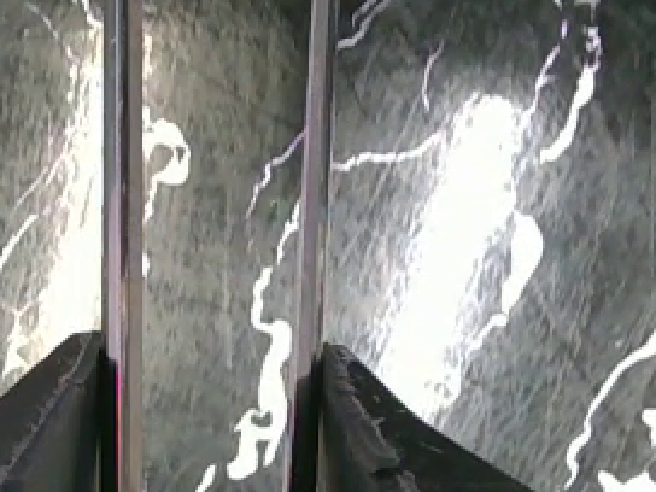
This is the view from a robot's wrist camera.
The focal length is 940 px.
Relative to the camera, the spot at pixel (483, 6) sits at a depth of 0.243 metres.
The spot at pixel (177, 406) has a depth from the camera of 0.276 metres.
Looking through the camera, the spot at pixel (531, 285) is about 0.265 metres away.
